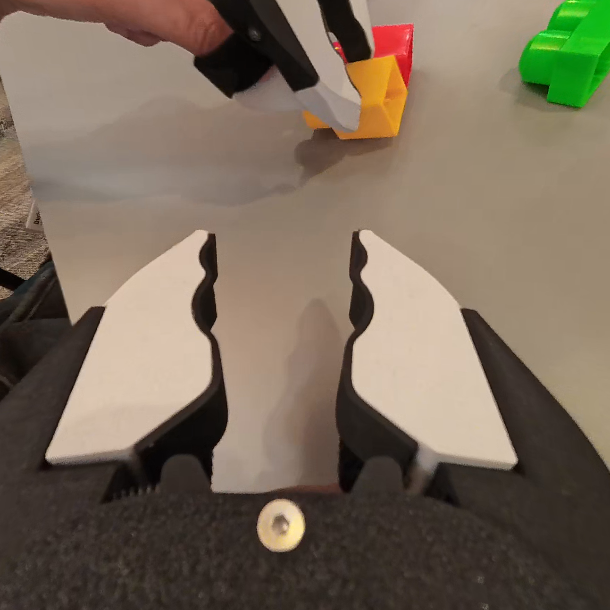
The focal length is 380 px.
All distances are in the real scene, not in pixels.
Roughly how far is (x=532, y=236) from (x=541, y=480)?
160mm

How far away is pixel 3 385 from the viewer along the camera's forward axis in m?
0.294

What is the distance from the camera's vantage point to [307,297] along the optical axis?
20.3 centimetres

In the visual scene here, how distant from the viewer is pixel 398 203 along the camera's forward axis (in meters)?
0.212

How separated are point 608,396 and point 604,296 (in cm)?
4.3

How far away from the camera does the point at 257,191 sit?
23.5 centimetres

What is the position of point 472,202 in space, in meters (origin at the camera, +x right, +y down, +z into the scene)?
(0.089, -0.057, 0.204)

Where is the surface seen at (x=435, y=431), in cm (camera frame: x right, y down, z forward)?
(2.2, 2.1, 6.9)

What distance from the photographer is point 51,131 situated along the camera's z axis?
0.305 metres

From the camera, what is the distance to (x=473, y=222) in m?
0.199

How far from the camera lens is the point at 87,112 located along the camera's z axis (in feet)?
0.997

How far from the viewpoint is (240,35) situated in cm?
13.5

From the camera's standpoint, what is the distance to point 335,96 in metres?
0.175

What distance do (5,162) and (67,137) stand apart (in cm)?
165.1

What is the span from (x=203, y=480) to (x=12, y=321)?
1.299 ft

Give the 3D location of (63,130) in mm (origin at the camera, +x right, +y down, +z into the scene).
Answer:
(-209, -152, 301)

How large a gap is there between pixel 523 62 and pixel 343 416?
23.8 centimetres
